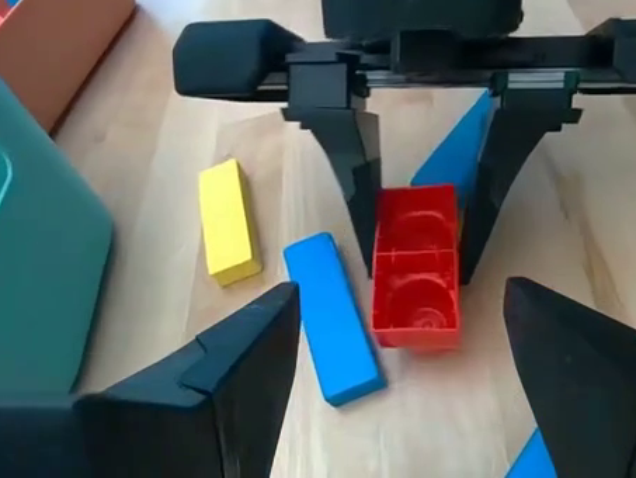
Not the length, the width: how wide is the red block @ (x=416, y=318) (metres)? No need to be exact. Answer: 0.03 m.
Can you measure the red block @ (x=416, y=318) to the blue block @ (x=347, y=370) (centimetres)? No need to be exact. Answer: 4 cm.
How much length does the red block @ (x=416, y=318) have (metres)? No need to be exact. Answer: 0.06 m.
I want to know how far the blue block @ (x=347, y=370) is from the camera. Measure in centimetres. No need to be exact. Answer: 18 cm.
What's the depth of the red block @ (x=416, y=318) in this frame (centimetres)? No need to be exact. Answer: 17 cm.
